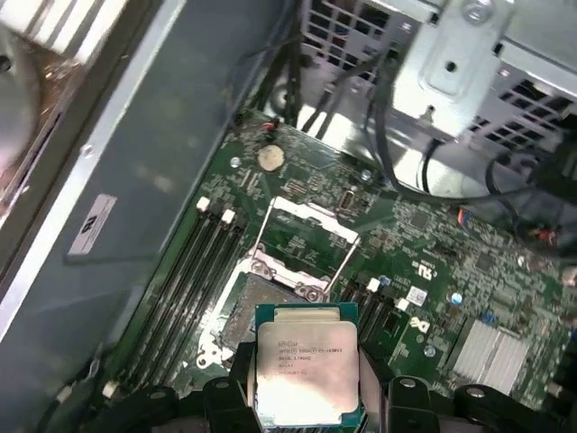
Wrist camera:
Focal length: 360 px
Which is further into the scene, the spot at pixel (313, 373) or the cpu cover at (335, 225)?
a. the spot at pixel (313, 373)
b. the cpu cover at (335, 225)
Answer:
b. the cpu cover at (335, 225)
camera to the spot at pixel (268, 73) distance pls
a. 19.7 cm
b. 29.7 cm
c. 44.8 cm
Answer:
b. 29.7 cm
I want to know how far the spot at pixel (22, 405) is from the camera.
a. 81.3 cm
b. 30.3 cm
c. 49.6 cm
d. 18.5 cm
Answer:
d. 18.5 cm
Of the spot at pixel (346, 105) and the spot at pixel (50, 173), which sits deeper in the scene?
a. the spot at pixel (50, 173)
b. the spot at pixel (346, 105)
Answer:
b. the spot at pixel (346, 105)
Any idea how far the spot at pixel (552, 274) is from the cpu cover at (335, 225)?
a. 25.7 cm
b. 16.9 cm
c. 59.8 cm
d. 39.2 cm
Answer:
b. 16.9 cm
What's the length of the vector from the spot at pixel (50, 173) to the spot at pixel (313, 373)?
a. 12.8 cm
b. 25.6 cm
c. 51.2 cm
Answer:
a. 12.8 cm
Now find how far the spot at pixel (268, 73) is from the spot at pixel (22, 405).
a. 27.5 cm
b. 15.1 cm
Answer:
a. 27.5 cm
The spot at pixel (507, 345) — depth?
a. 25.8 cm
b. 15.9 cm
c. 9.7 cm
d. 42.1 cm
Answer:
a. 25.8 cm
